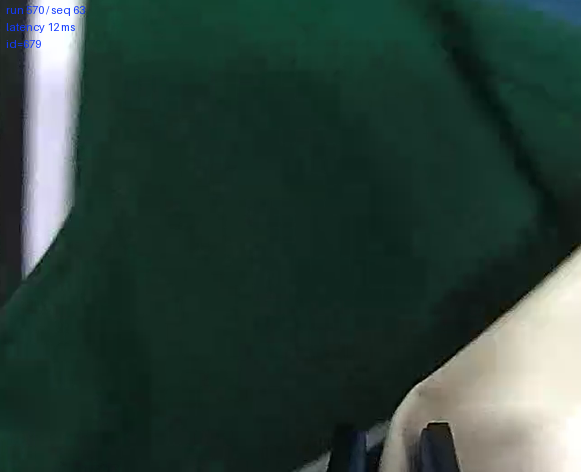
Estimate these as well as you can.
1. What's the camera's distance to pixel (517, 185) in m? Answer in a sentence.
By my estimate, pixel (517, 185) is 0.145 m from the camera.
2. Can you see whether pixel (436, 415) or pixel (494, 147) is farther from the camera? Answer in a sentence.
From the camera's viewpoint, the farther of pixel (436, 415) and pixel (494, 147) is pixel (494, 147).
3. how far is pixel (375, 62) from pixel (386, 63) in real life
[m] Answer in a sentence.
The distance of pixel (386, 63) from pixel (375, 62) is about 0.003 m.
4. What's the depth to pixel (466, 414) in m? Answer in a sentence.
From the lens, pixel (466, 414) is about 0.117 m away.
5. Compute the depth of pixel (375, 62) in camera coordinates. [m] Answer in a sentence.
From the lens, pixel (375, 62) is about 0.143 m away.
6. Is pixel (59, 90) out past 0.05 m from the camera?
Yes.
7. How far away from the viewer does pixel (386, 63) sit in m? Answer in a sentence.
The range from the camera to pixel (386, 63) is 0.143 m.
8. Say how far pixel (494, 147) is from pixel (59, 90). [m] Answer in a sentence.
A string stretched from pixel (494, 147) to pixel (59, 90) would measure 0.115 m.
